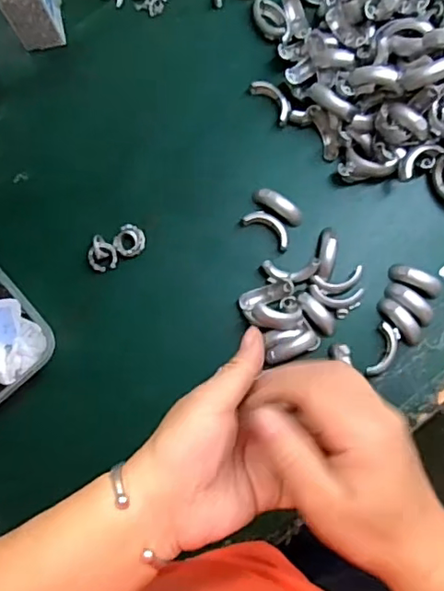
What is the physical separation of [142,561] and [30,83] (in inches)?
18.02

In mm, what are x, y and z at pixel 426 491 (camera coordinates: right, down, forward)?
(105, 101, 282)

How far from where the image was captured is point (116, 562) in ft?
0.90

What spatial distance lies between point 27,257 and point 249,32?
30.2cm

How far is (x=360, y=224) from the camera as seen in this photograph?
0.52m

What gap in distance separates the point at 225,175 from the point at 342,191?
112 mm

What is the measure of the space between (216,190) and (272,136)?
0.07 meters

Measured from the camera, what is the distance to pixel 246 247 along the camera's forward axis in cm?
51.8

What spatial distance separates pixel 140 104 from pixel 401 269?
294 millimetres

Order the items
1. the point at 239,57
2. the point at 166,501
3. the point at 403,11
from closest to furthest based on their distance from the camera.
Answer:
the point at 166,501 < the point at 403,11 < the point at 239,57

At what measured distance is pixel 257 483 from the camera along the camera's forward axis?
1.050 feet

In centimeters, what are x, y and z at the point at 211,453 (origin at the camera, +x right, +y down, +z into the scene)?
(-0.5, 8.3, 29.0)

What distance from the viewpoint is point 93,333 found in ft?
1.70

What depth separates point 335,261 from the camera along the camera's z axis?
509 millimetres

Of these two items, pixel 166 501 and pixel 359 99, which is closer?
pixel 166 501

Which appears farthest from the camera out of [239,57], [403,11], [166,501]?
[239,57]

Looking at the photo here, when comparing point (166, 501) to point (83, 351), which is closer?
point (166, 501)

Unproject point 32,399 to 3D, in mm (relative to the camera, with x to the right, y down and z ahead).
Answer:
(-174, 96, 515)

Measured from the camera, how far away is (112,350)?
0.52 m

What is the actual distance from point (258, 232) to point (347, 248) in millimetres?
84

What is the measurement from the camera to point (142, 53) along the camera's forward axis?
1.810 ft

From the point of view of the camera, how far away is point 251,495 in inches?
12.39

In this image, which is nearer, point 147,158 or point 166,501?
point 166,501
